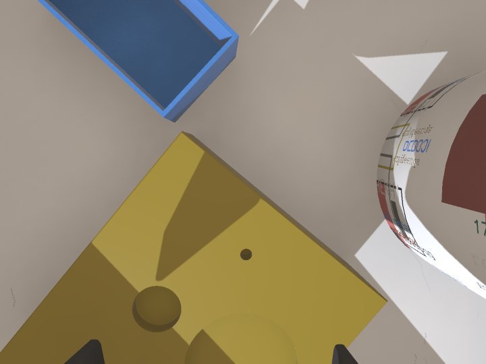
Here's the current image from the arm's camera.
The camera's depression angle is 83 degrees.
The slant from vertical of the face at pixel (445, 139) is 1 degree.
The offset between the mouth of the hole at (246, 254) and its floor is 0.3 in.
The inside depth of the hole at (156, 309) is 0.2 in.
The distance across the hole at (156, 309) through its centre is 0.8 in.
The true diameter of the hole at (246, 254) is 0.2 in.
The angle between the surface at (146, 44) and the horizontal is 0 degrees.
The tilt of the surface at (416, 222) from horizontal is 88 degrees.
